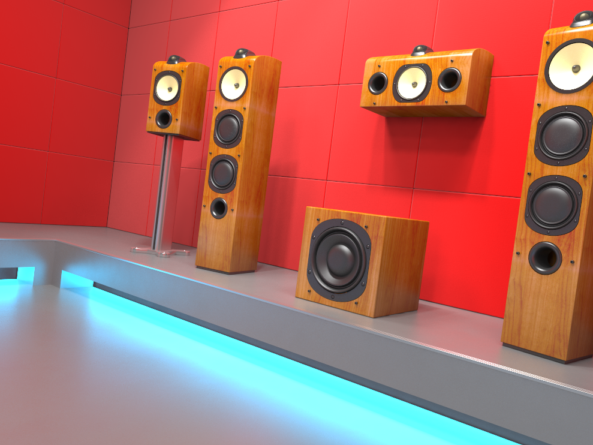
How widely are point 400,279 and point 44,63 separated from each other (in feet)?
9.47

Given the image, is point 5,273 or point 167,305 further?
point 5,273

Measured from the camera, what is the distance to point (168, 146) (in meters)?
2.82

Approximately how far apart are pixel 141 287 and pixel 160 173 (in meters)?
0.69

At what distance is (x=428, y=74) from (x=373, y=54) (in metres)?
0.52

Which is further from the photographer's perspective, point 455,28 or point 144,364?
point 455,28

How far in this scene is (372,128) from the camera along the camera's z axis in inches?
103

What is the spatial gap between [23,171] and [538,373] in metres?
3.32

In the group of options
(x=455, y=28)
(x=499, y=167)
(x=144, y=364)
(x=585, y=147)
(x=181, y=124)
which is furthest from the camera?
(x=181, y=124)

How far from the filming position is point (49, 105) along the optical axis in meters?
3.61

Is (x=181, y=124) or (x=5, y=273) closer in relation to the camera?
(x=181, y=124)

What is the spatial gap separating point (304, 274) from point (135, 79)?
8.33 feet

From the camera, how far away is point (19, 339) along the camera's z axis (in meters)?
1.94

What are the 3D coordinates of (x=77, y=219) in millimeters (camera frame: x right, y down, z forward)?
(-1585, -19, 3863)

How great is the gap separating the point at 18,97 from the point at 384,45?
7.83ft

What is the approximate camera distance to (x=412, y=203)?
96.9 inches

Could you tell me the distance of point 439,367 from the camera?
1.52m

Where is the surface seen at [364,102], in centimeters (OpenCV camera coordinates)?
(30, -54, 238)

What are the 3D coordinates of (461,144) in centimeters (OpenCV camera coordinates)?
(73, -34, 232)

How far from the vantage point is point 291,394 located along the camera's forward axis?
1.72 m

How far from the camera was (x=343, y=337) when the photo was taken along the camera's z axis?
1725mm

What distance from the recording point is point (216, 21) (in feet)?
11.1

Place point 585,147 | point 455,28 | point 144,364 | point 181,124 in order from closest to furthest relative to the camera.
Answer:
point 585,147 → point 144,364 → point 455,28 → point 181,124
